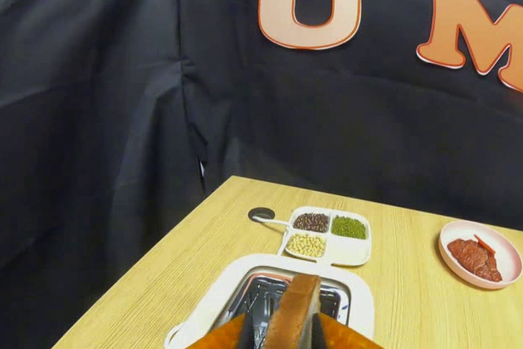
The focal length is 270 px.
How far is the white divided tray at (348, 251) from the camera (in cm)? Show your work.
Actual span ≈ 15.8 cm
Edges: (284, 231), (371, 241)
Span in the image = √((371 − 284)² + (241 − 231)²) = 88 px
Depth = focal length × actual span / span in the image = 270 × 15.8 / 88 = 48.5 cm
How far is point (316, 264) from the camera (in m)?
0.218
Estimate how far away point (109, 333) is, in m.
0.271
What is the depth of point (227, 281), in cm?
20.0
